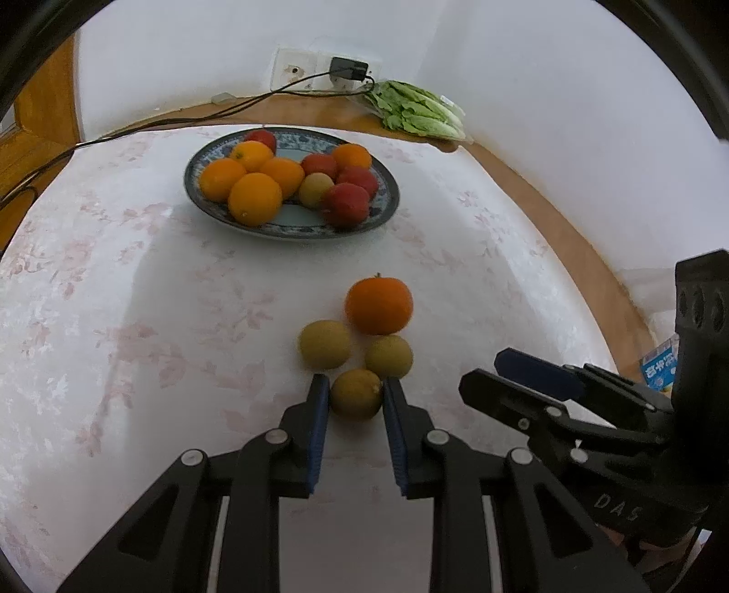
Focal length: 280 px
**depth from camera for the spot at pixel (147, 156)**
19.7 centimeters

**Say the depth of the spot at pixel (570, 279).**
26.2 centimeters

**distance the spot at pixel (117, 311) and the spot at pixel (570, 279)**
42.5 centimeters

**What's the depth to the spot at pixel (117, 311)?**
11.5 centimeters

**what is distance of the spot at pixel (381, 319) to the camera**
13.3 centimeters

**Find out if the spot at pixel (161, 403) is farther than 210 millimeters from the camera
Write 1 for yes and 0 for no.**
0

